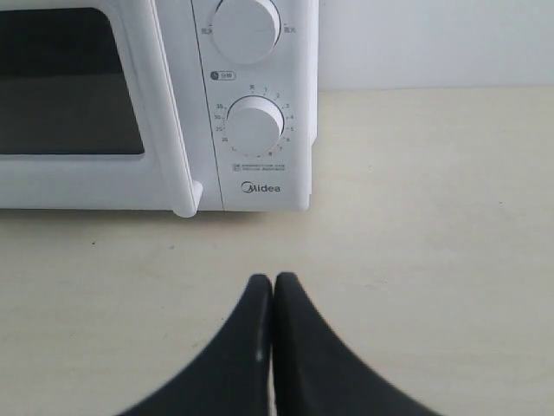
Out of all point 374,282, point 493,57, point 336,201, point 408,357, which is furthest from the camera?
point 493,57

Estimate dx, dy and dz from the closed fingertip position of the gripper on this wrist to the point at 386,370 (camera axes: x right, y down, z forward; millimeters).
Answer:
(74, 88, 165)

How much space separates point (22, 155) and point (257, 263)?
0.752 ft

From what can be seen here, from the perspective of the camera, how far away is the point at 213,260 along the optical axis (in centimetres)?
37.9

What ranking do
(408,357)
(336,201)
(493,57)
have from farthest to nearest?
(493,57)
(336,201)
(408,357)

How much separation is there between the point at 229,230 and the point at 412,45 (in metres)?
0.397

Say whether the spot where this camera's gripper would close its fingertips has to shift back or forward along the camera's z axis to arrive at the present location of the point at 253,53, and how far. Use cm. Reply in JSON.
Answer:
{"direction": "forward", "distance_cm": 17.7}

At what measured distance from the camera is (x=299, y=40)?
0.301m

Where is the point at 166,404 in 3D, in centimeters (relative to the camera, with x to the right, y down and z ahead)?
(-1.5, 3.0, 6.0)

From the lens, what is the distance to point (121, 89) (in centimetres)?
33.3

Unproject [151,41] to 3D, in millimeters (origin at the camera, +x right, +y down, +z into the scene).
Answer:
(-80, -95, 276)

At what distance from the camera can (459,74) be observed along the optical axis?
633mm

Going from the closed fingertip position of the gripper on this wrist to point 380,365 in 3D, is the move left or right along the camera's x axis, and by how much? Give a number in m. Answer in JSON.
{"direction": "right", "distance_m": 0.071}

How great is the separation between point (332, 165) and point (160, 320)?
259 mm

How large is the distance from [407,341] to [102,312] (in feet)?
0.764

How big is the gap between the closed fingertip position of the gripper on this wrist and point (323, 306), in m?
0.222

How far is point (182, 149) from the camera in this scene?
1.097 feet

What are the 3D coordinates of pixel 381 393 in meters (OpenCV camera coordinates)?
(0.016, 0.031, 0.065)

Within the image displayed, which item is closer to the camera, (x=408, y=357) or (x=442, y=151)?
(x=408, y=357)

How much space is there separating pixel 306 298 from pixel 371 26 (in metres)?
0.573

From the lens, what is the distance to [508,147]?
0.503m

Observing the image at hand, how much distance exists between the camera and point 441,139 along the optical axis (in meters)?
0.526

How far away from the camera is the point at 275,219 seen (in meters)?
0.420

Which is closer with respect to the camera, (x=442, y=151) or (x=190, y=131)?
(x=190, y=131)

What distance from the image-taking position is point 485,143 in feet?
1.682

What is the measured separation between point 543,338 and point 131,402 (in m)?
0.281

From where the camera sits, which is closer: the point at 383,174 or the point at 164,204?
the point at 164,204
